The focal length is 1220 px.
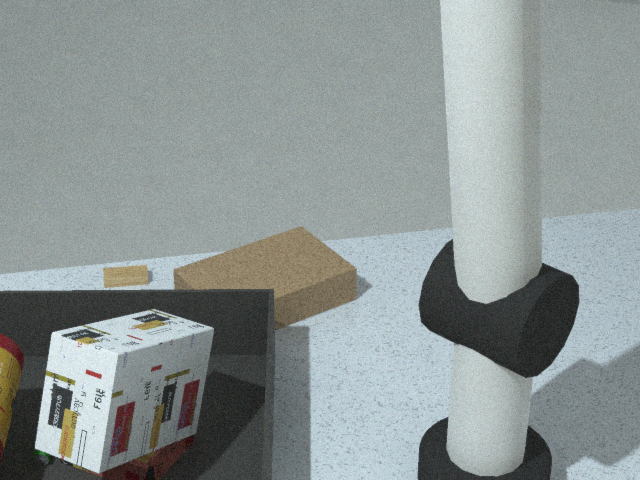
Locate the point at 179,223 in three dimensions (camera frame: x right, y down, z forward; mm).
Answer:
(-321, -38, 2787)

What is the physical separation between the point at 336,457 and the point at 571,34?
9.750 feet

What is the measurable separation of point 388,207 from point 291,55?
95.2 centimetres

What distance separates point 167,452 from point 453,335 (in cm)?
26.7

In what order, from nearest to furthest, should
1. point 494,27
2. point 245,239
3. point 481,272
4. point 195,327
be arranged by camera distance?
point 494,27 < point 481,272 < point 195,327 < point 245,239

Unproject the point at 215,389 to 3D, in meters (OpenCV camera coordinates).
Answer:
(-0.095, 0.136, 1.110)

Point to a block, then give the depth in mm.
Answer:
(125, 276), 1255 mm

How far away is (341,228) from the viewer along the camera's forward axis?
276.8cm

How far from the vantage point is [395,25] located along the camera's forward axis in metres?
3.850

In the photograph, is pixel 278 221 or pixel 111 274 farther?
pixel 278 221

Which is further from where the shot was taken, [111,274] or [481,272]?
[111,274]

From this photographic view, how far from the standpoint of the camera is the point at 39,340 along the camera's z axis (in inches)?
44.98

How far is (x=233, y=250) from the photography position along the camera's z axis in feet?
4.095

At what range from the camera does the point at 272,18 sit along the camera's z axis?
153.62 inches

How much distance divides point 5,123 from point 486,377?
2548mm

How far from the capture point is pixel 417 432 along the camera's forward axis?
1.063 metres

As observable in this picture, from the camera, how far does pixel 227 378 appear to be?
3.686 ft

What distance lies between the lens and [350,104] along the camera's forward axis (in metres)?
3.342
